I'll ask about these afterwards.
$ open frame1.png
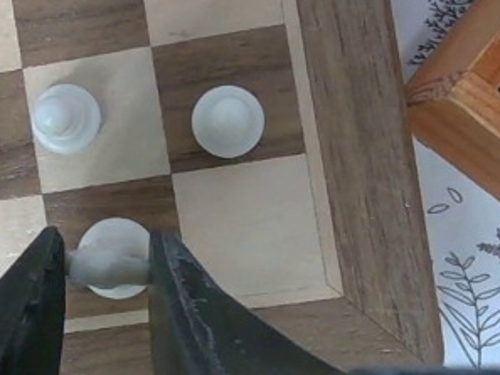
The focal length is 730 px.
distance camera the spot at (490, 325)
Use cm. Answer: roughly 20.0 cm
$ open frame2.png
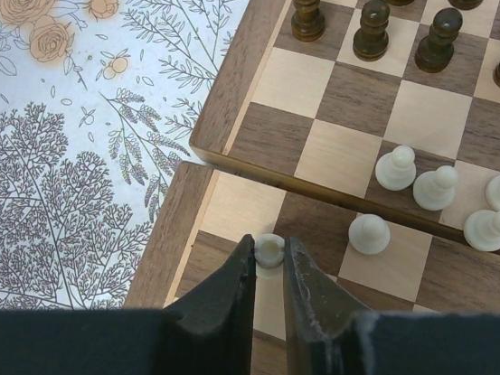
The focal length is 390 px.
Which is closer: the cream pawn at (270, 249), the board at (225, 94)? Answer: the cream pawn
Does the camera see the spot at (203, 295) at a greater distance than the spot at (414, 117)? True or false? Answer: false
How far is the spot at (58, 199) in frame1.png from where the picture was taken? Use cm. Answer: roughly 16.6 cm
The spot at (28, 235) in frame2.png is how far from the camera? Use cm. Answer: roughly 21.5 cm
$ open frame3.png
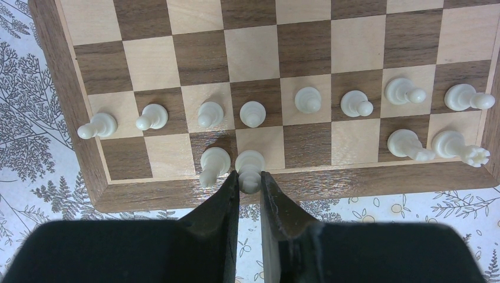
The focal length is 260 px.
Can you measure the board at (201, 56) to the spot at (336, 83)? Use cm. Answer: roughly 8.3 cm
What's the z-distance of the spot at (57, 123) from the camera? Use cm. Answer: roughly 19.5 cm
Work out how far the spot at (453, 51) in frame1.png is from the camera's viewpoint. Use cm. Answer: roughly 17.3 cm
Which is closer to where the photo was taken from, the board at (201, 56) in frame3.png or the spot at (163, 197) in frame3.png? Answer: the board at (201, 56) in frame3.png
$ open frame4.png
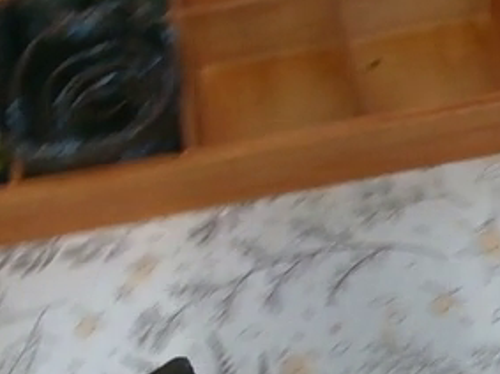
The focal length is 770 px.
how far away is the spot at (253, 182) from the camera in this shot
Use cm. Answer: roughly 39.3 cm
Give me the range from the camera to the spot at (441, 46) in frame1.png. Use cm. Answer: roughly 18.8 cm
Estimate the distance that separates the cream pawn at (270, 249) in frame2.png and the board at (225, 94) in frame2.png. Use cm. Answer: roughly 7.9 cm
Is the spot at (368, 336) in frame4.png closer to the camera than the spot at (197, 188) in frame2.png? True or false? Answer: false
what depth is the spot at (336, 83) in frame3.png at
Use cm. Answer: roughly 15.4 cm
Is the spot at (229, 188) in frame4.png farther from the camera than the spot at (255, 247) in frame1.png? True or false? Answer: true
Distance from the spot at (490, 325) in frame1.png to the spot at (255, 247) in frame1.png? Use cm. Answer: roughly 7.0 cm
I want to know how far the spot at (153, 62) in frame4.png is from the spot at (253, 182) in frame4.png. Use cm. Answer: roughly 7.6 cm
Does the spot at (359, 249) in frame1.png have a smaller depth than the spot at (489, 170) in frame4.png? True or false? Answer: true
